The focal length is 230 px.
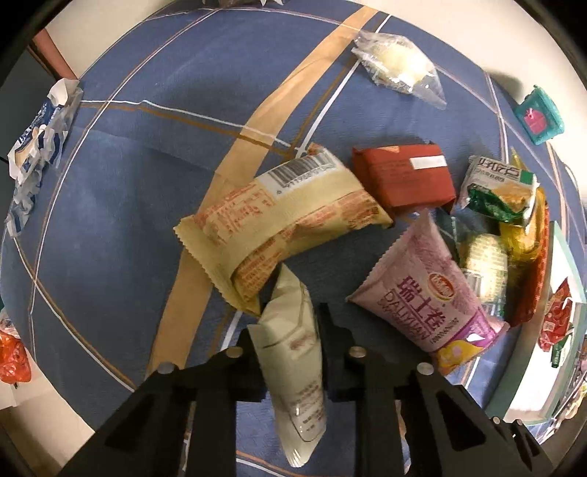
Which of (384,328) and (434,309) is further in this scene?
(384,328)

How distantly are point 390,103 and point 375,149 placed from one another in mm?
80

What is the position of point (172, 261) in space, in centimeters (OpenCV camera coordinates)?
(-7.5, 0.6, 12.7)

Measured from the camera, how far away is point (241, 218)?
94 millimetres

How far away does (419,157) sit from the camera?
4.64 inches

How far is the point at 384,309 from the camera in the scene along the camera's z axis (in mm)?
110

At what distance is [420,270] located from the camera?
10.1 centimetres

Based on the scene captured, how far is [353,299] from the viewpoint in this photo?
119 millimetres

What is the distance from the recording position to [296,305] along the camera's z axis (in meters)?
0.09

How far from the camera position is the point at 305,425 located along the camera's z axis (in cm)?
6.9

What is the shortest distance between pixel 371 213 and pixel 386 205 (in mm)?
17

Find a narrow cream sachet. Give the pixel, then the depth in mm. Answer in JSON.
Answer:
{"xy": [294, 352], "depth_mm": 69}

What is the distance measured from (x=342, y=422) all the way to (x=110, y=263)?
0.649 feet

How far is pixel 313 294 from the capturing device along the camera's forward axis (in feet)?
0.42

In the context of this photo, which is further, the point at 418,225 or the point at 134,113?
the point at 134,113

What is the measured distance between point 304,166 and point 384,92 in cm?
13.6

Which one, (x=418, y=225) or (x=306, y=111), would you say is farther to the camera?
(x=306, y=111)

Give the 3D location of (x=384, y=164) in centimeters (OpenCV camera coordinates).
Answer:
(5.3, -5.1, 11.6)
